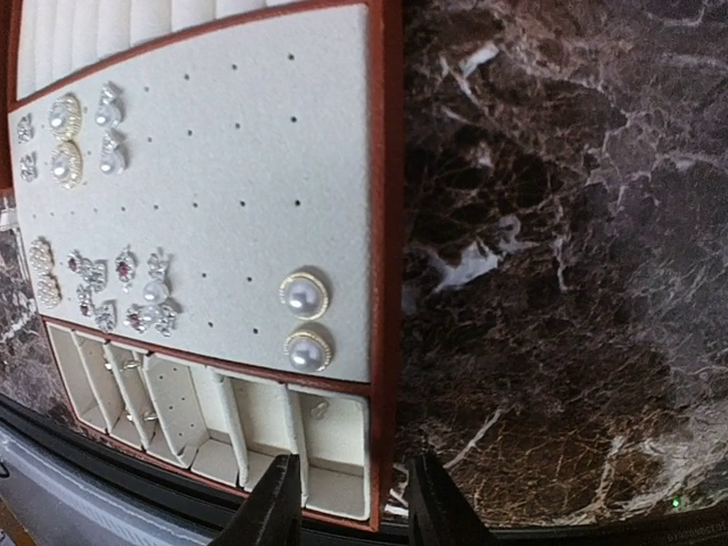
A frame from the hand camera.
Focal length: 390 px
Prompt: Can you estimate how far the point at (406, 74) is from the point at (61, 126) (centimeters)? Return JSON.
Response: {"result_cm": 11}

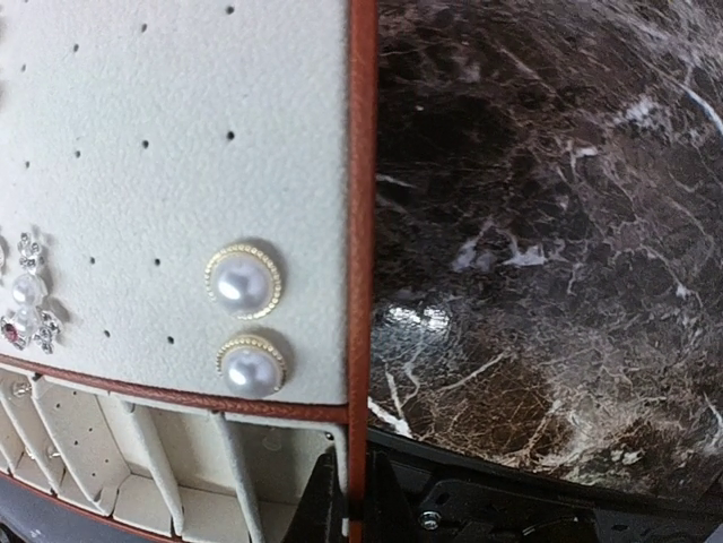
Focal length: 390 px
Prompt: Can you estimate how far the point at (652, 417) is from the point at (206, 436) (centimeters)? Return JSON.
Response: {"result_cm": 24}

